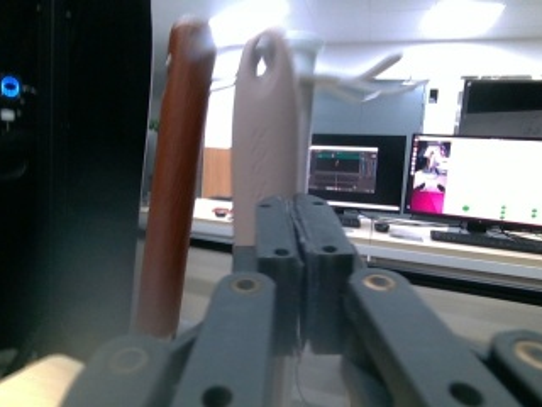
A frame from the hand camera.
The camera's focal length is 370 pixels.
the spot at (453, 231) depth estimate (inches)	62.2
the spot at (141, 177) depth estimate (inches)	51.5
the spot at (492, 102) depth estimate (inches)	151.0
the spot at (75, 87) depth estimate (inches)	53.5
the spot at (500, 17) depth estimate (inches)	136.0
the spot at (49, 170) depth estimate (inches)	53.2
